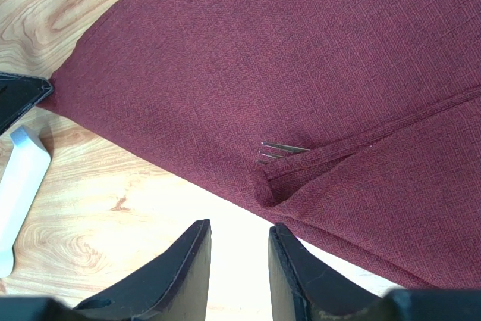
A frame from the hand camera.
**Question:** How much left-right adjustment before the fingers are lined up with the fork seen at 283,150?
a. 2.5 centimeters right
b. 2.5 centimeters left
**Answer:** a.

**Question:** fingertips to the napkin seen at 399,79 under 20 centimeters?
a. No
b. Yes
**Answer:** b.

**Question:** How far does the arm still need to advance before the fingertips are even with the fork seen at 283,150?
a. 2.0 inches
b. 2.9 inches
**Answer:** b.

